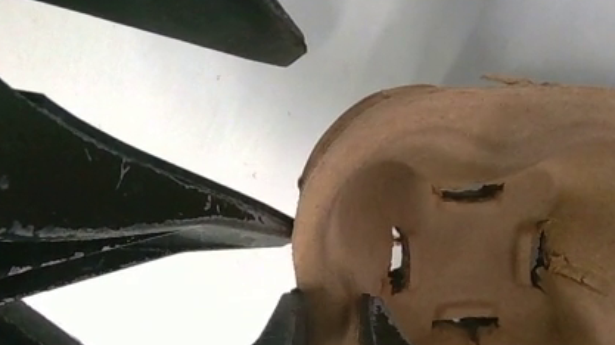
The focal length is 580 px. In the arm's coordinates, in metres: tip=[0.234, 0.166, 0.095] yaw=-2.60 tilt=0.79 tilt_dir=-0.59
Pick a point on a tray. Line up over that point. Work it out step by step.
Tray: at (527, 252)
Going straight down, the gripper lands at: (337, 295)
Error right in the picture ≈ 0.042 m
Error up in the picture ≈ 0.003 m
Picture right, in the arm's axes = (cos(yaw), sin(yaw)) = (cos(-2.60), sin(-2.60)) = (-0.857, -0.516)
Picture up, in the arm's axes = (-sin(yaw), cos(yaw)) = (0.516, -0.857)
Move = error right * picture right + error up * picture up = 0.042 * (-0.857, -0.516) + 0.003 * (0.516, -0.857) = (-0.034, -0.024) m
Goal = tip + move = (0.234, 0.166) + (-0.034, -0.024) = (0.200, 0.142) m
Distance to move = sqrt((-0.034)^2 + (-0.024)^2) = 0.042 m
Lined up before moving (within 0.02 m)? 0.042 >= 0.02, so no
